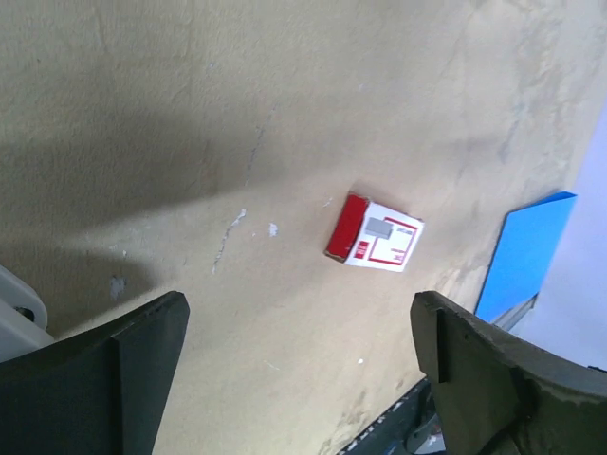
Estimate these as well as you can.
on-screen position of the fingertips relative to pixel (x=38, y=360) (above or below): above
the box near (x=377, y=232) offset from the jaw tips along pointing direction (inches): 2.9
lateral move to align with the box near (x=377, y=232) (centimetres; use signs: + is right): 3.6
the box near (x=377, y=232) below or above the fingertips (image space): above
